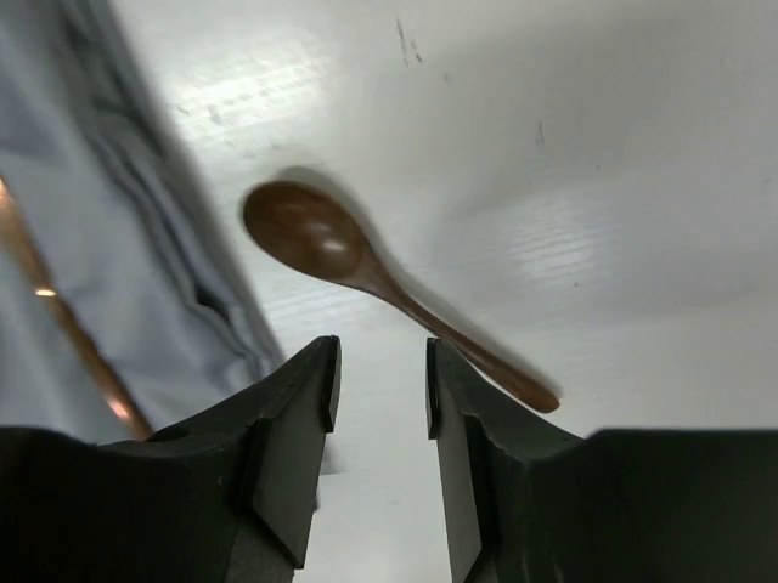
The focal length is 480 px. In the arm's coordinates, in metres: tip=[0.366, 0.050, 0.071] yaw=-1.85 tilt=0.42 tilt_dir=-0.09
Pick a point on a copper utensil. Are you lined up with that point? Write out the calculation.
Copper utensil: at (15, 236)
Going straight down, the gripper lands at: (396, 283)
Error right in the image ≈ -0.153 m
Error up in the image ≈ 0.019 m
Image right, in the arm's axes = (cos(yaw), sin(yaw)) = (cos(-1.85), sin(-1.85)) = (-0.276, -0.961)
Image up, in the arm's axes = (-sin(yaw), cos(yaw)) = (0.961, -0.276)
Move = error right × image right + error up × image up = -0.153 × (-0.276, -0.961) + 0.019 × (0.961, -0.276) = (0.060, 0.142) m
New position = tip + move = (0.366, 0.050) + (0.060, 0.142) = (0.426, 0.192) m
Length of the move = √(0.060² + 0.142²) = 0.154 m
Lined up (within 0.02 m)? 0.154 ≥ 0.02, so no
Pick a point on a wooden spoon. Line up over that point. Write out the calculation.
Wooden spoon: at (300, 227)
Going straight down, the gripper lands at: (396, 283)
Error right in the image ≈ -0.033 m
Error up in the image ≈ 0.027 m
Image right, in the arm's axes = (cos(yaw), sin(yaw)) = (cos(-1.85), sin(-1.85)) = (-0.276, -0.961)
Image up, in the arm's axes = (-sin(yaw), cos(yaw)) = (0.961, -0.276)
Move = error right × image right + error up × image up = -0.033 × (-0.276, -0.961) + 0.027 × (0.961, -0.276) = (0.035, 0.024) m
New position = tip + move = (0.366, 0.050) + (0.035, 0.024) = (0.401, 0.074) m
Length of the move = √(0.035² + 0.024²) = 0.042 m
Lined up to begin with (within 0.02 m)? 0.042 ≥ 0.02, so no
